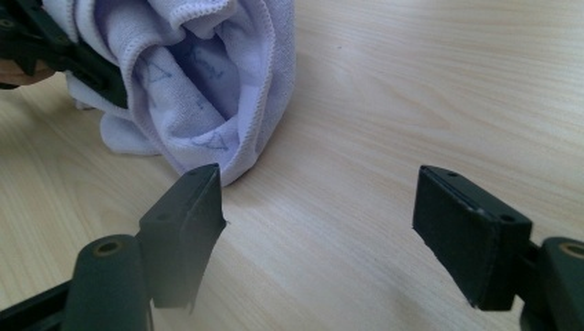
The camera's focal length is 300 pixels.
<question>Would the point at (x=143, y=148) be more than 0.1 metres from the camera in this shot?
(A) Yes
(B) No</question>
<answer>(A)</answer>
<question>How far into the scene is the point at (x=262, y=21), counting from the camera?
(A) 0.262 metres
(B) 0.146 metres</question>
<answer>(B)</answer>
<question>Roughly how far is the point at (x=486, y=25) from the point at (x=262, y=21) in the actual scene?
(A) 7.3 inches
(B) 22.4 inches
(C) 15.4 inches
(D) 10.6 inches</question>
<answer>(A)</answer>
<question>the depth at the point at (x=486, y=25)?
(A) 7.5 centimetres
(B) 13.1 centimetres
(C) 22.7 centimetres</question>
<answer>(C)</answer>
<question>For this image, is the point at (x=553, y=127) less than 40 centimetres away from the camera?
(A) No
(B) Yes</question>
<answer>(B)</answer>
